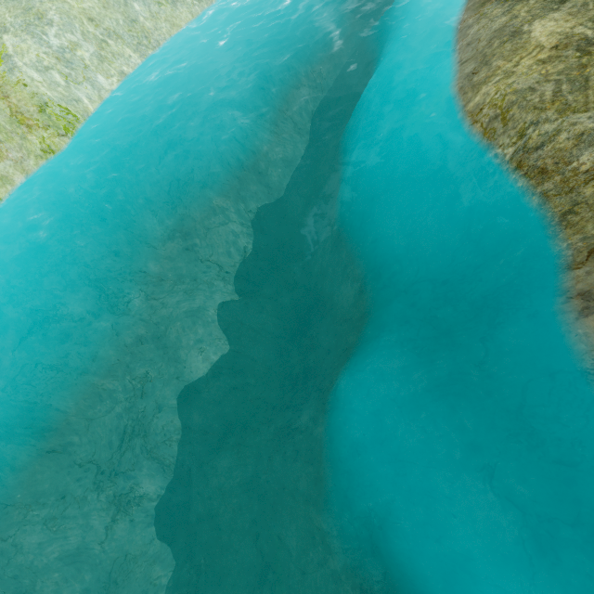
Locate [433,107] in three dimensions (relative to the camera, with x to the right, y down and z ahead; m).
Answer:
(4.50, -6.24, 9.76)

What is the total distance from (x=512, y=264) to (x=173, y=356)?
1352 cm

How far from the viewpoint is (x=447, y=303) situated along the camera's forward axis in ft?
27.7

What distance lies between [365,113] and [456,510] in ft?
46.9

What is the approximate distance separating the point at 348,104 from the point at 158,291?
17104 millimetres

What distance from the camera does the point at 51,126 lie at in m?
14.5

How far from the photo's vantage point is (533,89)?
7207mm

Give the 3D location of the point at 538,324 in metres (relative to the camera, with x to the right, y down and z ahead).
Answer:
(4.95, 0.56, 6.08)

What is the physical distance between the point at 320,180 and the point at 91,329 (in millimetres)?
13985

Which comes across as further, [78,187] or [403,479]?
[78,187]

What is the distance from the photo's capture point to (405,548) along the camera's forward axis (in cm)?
671

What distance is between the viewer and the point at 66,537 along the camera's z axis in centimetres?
1205

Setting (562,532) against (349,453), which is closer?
(562,532)

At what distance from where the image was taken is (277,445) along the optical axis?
1218 cm

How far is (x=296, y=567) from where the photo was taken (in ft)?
31.1

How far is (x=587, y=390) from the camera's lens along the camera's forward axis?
5293 millimetres

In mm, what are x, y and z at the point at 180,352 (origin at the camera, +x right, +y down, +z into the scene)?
(-5524, 2619, 14086)

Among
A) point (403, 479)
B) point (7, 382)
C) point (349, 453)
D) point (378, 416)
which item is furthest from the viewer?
point (7, 382)

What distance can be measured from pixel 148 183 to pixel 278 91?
1023 centimetres

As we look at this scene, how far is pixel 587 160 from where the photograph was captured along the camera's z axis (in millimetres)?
6191

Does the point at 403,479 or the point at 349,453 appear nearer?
the point at 403,479

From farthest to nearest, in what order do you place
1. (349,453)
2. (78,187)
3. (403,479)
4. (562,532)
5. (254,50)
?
(254,50)
(78,187)
(349,453)
(403,479)
(562,532)

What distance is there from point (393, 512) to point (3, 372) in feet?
50.7
